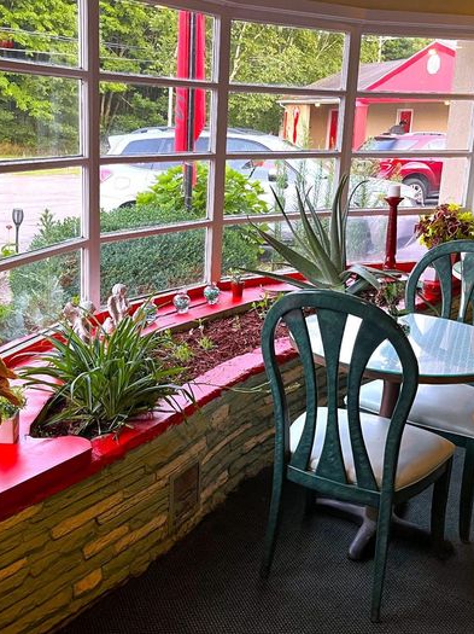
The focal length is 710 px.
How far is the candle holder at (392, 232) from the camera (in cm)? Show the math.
Opposite edges: (393, 194), (391, 270)
Physical size ≈ 40.5 cm
Size in pixels = √((393 − 391)² + (270 − 194)²) = 76 px
Depth = focal length × physical size ÷ size in pixels = 710 × 40.5 ÷ 76 = 378.4 cm
